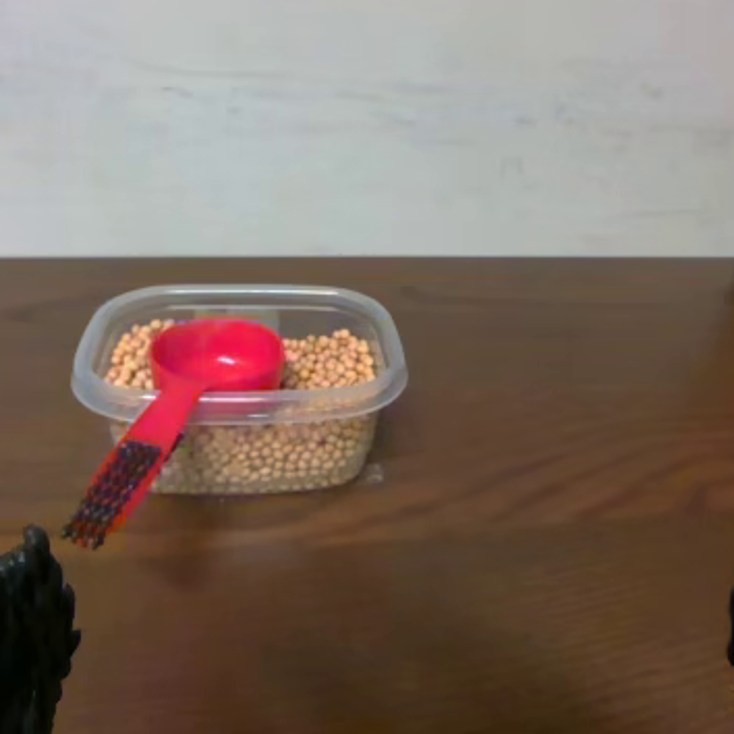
The distance separating the red scoop from the fingertips is 267 millimetres.
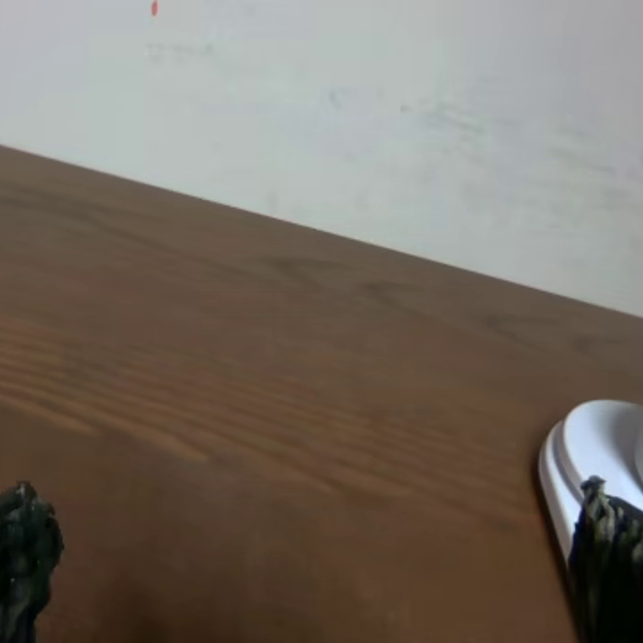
The distance separating the white scale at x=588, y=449 from the fingertips is 291 millimetres.
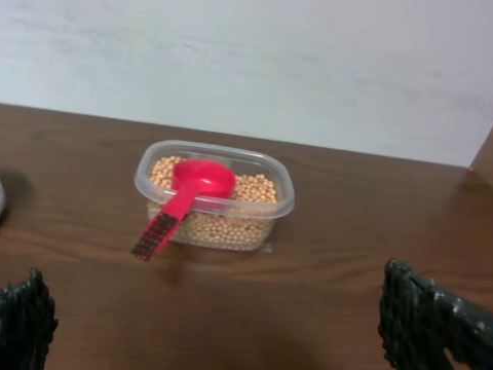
The distance separating the red scoop at x=203, y=178 from the fingertips is 259 millimetres.
